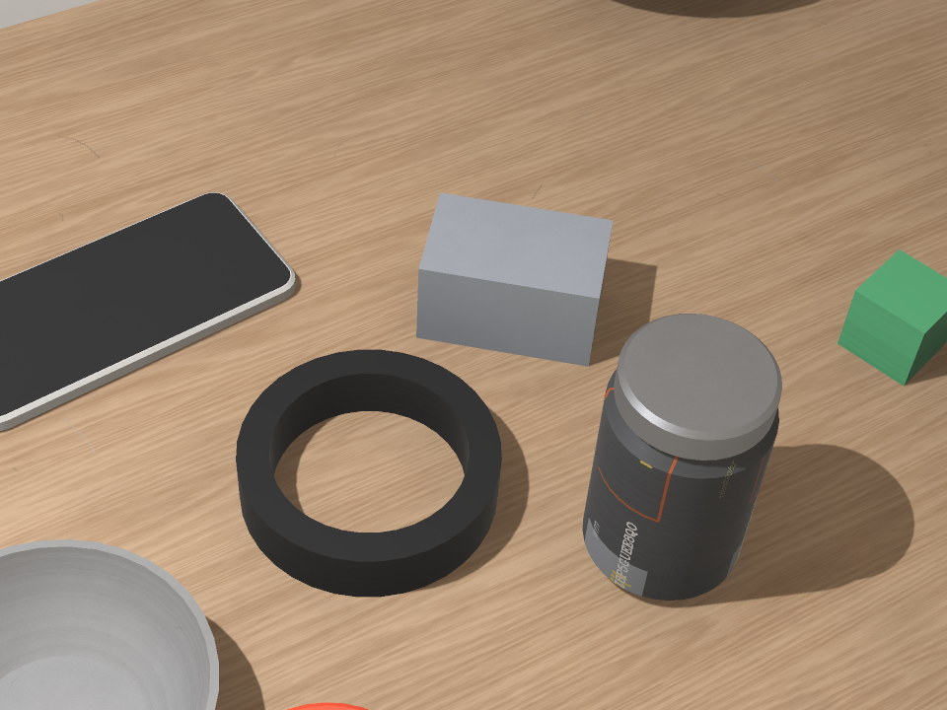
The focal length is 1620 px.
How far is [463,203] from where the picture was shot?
2.237 feet

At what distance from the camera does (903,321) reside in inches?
26.12

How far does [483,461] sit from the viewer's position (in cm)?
61.8

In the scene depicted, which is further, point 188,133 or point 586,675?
point 188,133

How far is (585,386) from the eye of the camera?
26.60 inches

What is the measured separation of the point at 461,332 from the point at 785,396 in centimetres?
13.8

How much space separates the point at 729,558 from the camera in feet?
1.959

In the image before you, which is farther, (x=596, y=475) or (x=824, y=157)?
(x=824, y=157)

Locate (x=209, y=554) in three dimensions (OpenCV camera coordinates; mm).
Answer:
(-100, 75, 613)

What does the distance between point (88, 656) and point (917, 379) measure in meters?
0.357

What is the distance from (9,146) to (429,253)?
22.4 cm

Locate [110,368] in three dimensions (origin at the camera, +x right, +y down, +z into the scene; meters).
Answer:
(-0.147, 0.005, 0.659)

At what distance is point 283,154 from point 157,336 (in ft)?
0.425

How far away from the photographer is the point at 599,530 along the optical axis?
59.6 cm

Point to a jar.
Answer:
(681, 455)

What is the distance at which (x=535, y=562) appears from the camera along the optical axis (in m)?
0.618

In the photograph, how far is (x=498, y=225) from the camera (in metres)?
0.675

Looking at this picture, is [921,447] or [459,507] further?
[921,447]
